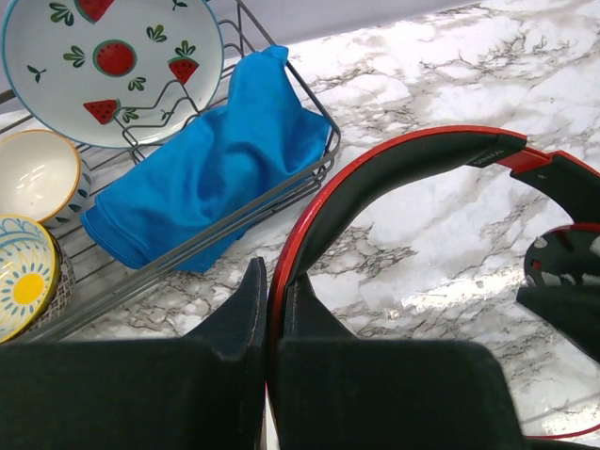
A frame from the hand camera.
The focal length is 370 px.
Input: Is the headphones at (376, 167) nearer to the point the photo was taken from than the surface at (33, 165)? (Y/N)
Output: Y
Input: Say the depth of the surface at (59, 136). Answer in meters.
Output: That's 0.395 m.
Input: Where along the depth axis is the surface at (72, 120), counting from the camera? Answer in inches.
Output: The surface at (72, 120) sits about 15.5 in away.
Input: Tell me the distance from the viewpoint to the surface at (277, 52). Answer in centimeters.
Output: About 34.2 cm from the camera.
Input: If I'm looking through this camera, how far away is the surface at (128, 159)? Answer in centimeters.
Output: Maybe 45.1 cm.
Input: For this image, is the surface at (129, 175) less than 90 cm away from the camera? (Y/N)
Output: Y
